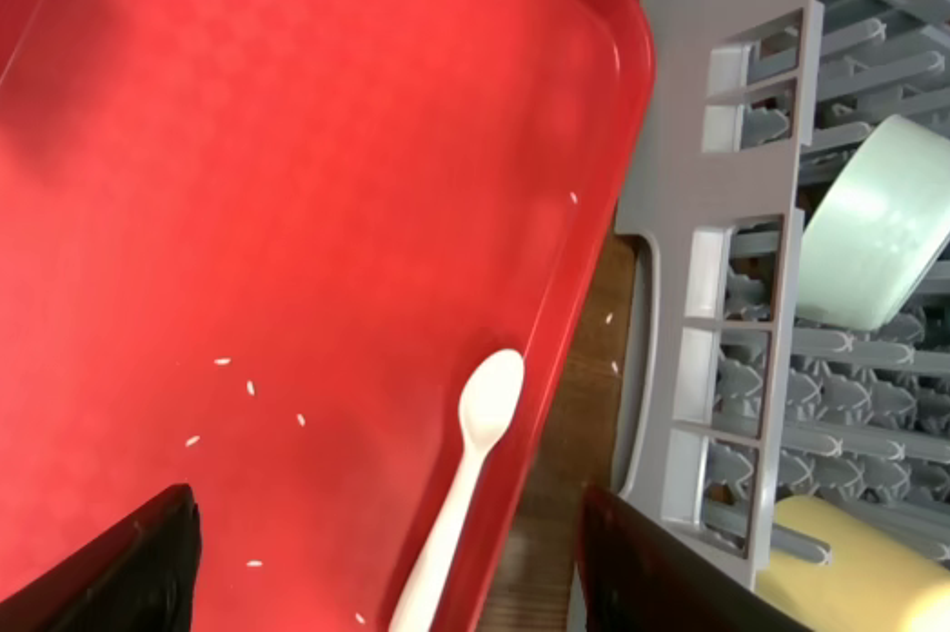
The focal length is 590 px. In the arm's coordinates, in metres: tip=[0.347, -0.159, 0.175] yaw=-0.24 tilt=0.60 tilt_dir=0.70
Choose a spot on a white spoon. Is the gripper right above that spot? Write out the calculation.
White spoon: pixel (491, 393)
Where the gripper would land: (237, 386)
Offset right in the picture ≈ 0.127 m
Offset up in the picture ≈ -0.007 m
Picture right, in the arm's axes = (cos(yaw), sin(yaw)) = (cos(-0.24), sin(-0.24)) = (0.971, -0.238)
Picture up, in the arm's axes = (-sin(yaw), cos(yaw)) = (0.238, 0.971)
Move = offset right * picture right + offset up * picture up = 0.127 * (0.971, -0.238) + (-0.007) * (0.238, 0.971) = (0.122, -0.037) m
Goal = tip + move = (0.347, -0.159) + (0.122, -0.037) = (0.469, -0.196) m
Length of the move = sqrt(0.122^2 + (-0.037)^2) = 0.127 m
Lined up (within 0.02 m)? 0.127 >= 0.02, so no
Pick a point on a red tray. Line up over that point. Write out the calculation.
Red tray: pixel (269, 171)
Where the gripper would land: (237, 386)
Offset right in the picture ≈ 0.013 m
Offset up in the picture ≈ 0.098 m
Picture right, in the arm's axes = (cos(yaw), sin(yaw)) = (cos(-0.24), sin(-0.24)) = (0.971, -0.238)
Picture up, in the arm's axes = (-sin(yaw), cos(yaw)) = (0.238, 0.971)
Move = offset right * picture right + offset up * picture up = 0.013 * (0.971, -0.238) + 0.098 * (0.238, 0.971) = (0.036, 0.092) m
Goal = tip + move = (0.347, -0.159) + (0.036, 0.092) = (0.383, -0.067) m
Length of the move = sqrt(0.036^2 + 0.092^2) = 0.099 m
Lined up before the move (within 0.02 m)? 0.099 >= 0.02, so no
